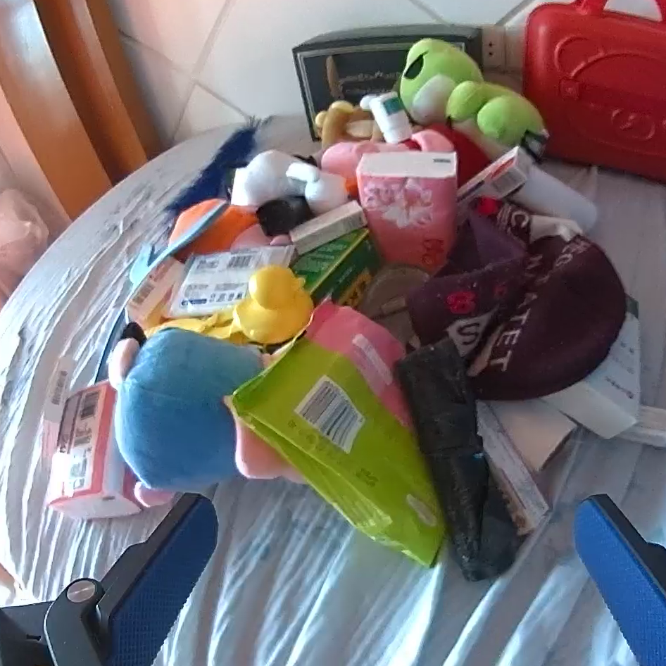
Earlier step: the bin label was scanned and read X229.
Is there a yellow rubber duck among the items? Yes, there is.
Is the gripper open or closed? The gripper is open.
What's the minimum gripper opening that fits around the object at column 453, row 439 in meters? 0.036 m.
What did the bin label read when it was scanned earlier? The bin label read X229.
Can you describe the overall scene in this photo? A cluttered pile of plush toys, small boxes, packets and a dark cap sits on a round table with a shiny, wrinkled covering. Tiled wall and some wooden furniture are visible behind it. Two blue-padded gripper fingers reach in from the bottom of the view.
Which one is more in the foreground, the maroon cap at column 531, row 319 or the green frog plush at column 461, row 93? The maroon cap.
